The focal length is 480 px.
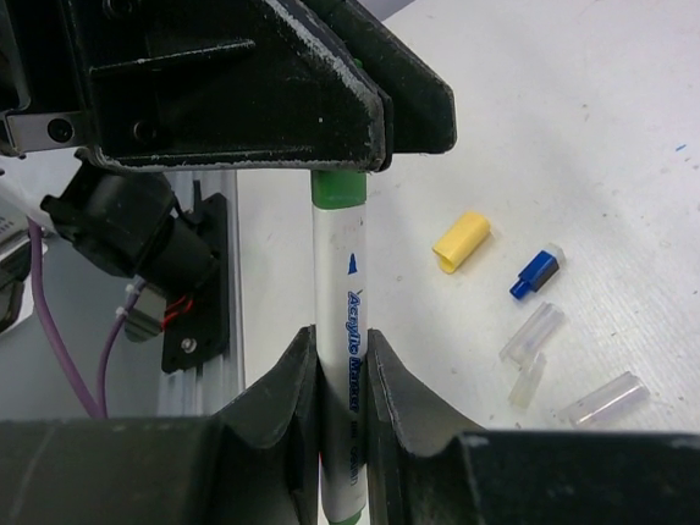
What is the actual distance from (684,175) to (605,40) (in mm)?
149

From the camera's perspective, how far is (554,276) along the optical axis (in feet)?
0.990

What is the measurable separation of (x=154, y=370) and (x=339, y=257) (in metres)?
0.397

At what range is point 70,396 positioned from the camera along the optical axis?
1.586 feet

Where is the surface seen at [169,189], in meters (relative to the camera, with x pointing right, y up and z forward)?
(-0.152, 0.061, 0.400)

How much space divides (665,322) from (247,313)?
309 mm

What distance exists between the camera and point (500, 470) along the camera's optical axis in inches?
1.26

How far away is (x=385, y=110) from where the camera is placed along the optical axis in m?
0.079

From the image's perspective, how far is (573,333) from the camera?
279 mm

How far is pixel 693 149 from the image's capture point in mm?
298

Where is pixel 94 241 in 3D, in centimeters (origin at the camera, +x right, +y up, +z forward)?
(-19.4, 1.6, 36.2)

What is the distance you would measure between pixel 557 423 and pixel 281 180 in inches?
13.73

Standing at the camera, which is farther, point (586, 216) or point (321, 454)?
point (586, 216)

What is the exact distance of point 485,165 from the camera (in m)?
0.374

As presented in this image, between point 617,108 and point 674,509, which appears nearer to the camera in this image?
point 674,509

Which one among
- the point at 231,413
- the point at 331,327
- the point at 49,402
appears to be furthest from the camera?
the point at 49,402

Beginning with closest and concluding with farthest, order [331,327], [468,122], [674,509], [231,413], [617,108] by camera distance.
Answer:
[674,509], [231,413], [331,327], [617,108], [468,122]

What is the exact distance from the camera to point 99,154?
0.387ft

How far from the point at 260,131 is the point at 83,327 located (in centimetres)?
53.8

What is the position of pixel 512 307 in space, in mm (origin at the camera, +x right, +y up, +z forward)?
(103, -28, 305)

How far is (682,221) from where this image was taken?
27.9 cm

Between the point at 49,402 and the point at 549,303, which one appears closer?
the point at 549,303

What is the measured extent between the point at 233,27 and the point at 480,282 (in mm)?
267
